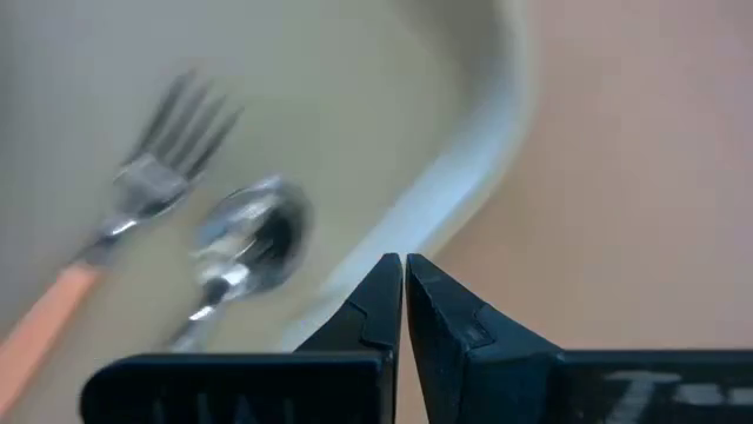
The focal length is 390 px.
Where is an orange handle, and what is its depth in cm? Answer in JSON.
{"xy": [27, 345], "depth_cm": 17.2}
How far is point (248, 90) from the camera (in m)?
0.16
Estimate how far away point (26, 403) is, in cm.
18.2
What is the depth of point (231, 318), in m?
0.19
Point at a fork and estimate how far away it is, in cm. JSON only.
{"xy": [162, 166], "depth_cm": 16.3}
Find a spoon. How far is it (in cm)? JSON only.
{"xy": [252, 236], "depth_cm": 17.4}
